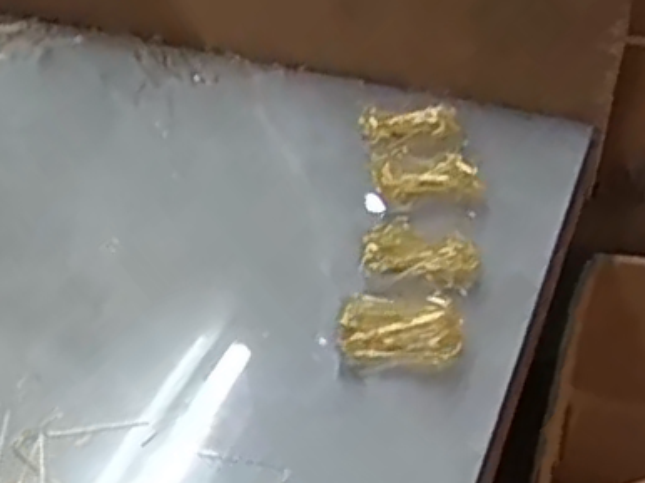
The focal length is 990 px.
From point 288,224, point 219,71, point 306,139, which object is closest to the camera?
point 288,224

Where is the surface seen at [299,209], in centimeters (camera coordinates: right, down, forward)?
(-1.6, -2.2, 69.2)

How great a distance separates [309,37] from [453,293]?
337 mm

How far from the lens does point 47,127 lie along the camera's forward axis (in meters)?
0.78

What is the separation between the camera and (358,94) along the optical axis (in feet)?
2.62

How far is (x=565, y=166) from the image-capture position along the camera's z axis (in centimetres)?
72.2

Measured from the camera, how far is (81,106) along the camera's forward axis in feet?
2.64

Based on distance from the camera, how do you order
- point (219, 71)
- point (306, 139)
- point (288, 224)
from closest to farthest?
point (288, 224), point (306, 139), point (219, 71)

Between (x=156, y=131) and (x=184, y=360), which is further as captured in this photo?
(x=156, y=131)

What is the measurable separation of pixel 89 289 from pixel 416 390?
217 mm

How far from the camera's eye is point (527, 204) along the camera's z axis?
681 millimetres

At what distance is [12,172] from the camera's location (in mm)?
733

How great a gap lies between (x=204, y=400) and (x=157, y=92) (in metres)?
0.35

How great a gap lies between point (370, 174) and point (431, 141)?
6.2 centimetres

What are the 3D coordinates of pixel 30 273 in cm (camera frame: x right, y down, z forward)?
(-18.9, 2.1, 64.6)

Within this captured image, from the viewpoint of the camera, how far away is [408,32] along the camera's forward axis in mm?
808

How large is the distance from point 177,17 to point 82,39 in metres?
0.09

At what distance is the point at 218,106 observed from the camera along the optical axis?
799mm

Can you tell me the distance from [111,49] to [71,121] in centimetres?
11.6

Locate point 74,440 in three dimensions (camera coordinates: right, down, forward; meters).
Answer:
(-0.133, 0.107, 0.535)

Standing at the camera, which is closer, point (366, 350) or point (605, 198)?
point (366, 350)

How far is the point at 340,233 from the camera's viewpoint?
2.163 feet
